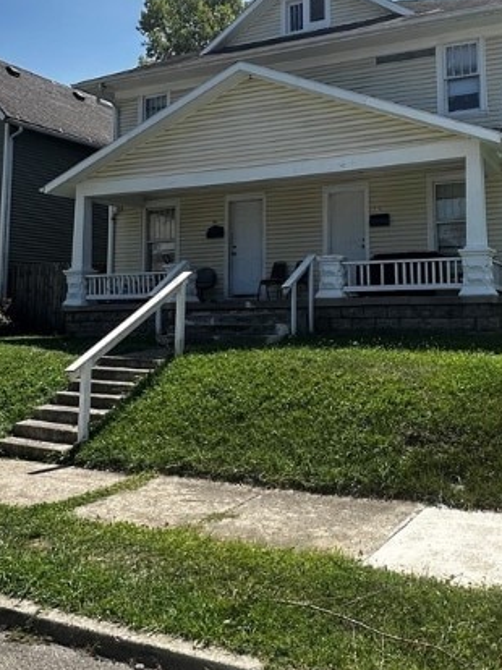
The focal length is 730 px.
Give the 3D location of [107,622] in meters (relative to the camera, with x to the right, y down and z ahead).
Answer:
(-0.72, 1.45, 4.15)

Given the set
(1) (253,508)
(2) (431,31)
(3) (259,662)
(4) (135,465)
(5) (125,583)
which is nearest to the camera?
(3) (259,662)

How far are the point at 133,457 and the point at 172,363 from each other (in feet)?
8.17

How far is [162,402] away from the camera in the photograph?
9062 mm

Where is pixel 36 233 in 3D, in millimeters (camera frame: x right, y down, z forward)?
(-6461, -3137, 22828)

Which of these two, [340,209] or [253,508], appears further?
[340,209]

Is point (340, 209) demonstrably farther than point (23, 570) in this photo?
Yes

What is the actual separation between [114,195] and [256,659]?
12866mm

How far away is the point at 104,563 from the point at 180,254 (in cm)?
1262

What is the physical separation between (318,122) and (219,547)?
9398mm

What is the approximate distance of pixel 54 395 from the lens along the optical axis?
988 centimetres

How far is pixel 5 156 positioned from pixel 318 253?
11599 millimetres

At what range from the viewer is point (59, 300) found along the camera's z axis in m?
20.1

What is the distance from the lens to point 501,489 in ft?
20.3

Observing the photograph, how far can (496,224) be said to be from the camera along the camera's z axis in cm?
1348

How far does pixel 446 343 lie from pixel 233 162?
5.96 meters

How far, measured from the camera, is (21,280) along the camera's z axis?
2113cm

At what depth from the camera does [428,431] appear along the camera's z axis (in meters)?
7.16

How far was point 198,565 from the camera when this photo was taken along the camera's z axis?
479 cm

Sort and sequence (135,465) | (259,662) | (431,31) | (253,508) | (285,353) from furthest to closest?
(431,31) → (285,353) → (135,465) → (253,508) → (259,662)

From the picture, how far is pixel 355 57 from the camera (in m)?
14.8

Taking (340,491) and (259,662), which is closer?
(259,662)

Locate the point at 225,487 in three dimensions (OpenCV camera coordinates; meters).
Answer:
(-0.21, 1.35, 6.98)
